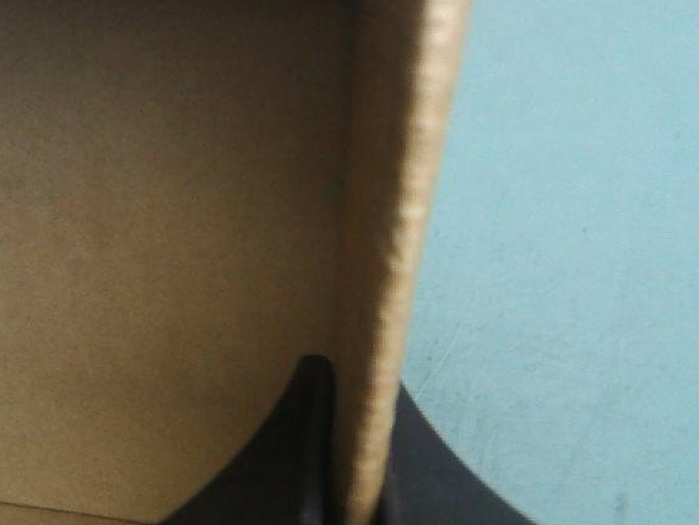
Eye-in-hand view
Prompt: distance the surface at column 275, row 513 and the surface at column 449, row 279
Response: Approx. 275 mm.

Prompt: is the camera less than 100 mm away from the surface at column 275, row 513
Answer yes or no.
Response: Yes.

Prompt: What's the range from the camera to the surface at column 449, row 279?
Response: Approx. 336 mm.

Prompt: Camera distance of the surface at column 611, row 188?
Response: Approx. 354 mm.

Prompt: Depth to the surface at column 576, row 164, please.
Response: Approx. 356 mm.

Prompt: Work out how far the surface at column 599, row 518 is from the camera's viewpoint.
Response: Approx. 314 mm.

